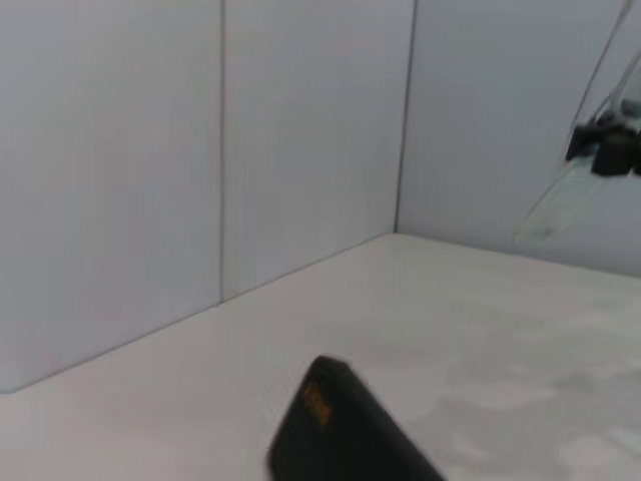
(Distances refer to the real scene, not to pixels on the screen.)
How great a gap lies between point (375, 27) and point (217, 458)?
1.816 ft

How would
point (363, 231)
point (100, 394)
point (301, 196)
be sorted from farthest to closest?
point (363, 231), point (301, 196), point (100, 394)

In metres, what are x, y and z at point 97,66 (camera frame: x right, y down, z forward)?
(-0.140, -0.115, 0.399)

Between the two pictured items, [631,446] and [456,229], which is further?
[456,229]

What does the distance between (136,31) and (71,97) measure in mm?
72

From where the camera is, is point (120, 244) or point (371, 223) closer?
point (120, 244)

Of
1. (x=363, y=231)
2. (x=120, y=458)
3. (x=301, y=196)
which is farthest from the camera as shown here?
(x=363, y=231)

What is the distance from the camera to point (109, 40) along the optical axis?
1.324 ft

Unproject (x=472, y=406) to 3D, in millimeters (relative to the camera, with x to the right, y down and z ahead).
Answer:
(107, 110, 415)

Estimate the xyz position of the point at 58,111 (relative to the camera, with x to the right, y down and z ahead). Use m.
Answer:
(-0.157, -0.081, 0.379)

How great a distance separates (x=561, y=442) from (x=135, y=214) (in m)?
0.33

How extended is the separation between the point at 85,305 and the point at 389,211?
0.52m

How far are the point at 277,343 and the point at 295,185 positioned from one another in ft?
0.66

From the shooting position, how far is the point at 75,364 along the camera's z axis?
0.43 m

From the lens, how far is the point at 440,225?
2.802ft

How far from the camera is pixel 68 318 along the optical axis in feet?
1.36

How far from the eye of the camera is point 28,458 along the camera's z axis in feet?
1.08

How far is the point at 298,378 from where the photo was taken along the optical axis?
0.43m

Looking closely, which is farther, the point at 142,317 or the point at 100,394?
the point at 142,317

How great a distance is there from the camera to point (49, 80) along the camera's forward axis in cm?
37.1

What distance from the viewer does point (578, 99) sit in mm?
750

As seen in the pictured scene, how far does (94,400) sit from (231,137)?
0.807 feet

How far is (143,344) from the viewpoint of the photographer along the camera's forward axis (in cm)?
47.1
